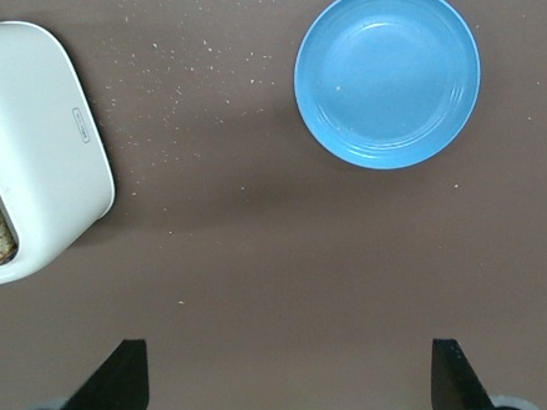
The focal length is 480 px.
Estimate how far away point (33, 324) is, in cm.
63.2
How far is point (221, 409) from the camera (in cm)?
68.5
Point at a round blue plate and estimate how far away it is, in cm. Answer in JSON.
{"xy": [388, 69], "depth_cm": 52.7}
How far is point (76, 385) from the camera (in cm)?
66.7
